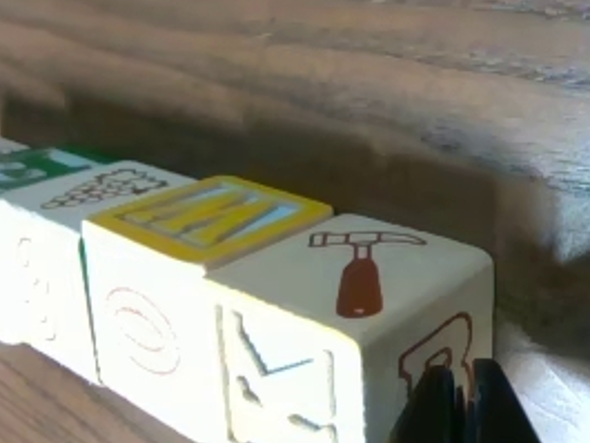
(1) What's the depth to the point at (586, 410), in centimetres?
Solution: approximately 10.0 centimetres
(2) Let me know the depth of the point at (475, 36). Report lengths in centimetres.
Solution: approximately 9.5 centimetres
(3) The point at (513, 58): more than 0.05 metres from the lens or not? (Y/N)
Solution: Y
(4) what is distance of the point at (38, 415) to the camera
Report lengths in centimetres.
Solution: approximately 24.4 centimetres
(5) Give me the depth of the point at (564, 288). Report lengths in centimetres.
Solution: approximately 9.6 centimetres
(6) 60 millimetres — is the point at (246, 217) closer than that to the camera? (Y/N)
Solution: N
